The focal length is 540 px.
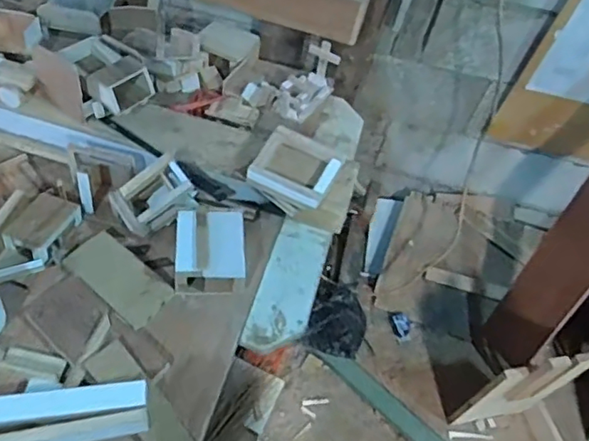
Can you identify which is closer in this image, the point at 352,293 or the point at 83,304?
the point at 83,304

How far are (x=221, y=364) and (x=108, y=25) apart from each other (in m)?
0.83

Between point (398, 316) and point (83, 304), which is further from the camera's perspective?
point (398, 316)

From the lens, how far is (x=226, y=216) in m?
0.88

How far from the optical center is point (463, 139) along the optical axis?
1.55 meters

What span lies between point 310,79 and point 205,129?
0.32 m

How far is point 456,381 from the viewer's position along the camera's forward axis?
1.69 metres

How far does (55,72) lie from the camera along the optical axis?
0.90m

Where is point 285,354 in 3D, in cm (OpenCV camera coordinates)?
(-3.4, 37.9, 161.6)

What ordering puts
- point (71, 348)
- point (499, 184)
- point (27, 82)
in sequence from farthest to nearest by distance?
point (499, 184) → point (27, 82) → point (71, 348)

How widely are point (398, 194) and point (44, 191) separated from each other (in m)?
1.13

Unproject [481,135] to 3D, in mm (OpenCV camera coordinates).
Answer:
(508, -239, 1529)

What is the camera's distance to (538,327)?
5.221ft

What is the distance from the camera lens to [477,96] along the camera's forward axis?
4.695 ft

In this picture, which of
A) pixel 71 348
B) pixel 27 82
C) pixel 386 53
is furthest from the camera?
pixel 386 53

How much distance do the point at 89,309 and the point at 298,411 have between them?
870 mm

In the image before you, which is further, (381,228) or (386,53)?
(381,228)

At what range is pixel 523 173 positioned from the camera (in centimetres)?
159.4

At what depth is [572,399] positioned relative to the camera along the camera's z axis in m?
1.61

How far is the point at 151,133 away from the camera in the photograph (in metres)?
0.97

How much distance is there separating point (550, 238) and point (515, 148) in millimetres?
255

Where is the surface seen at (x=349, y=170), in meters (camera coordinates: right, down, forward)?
(0.094, -0.091, 0.967)

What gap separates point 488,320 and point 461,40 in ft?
2.67
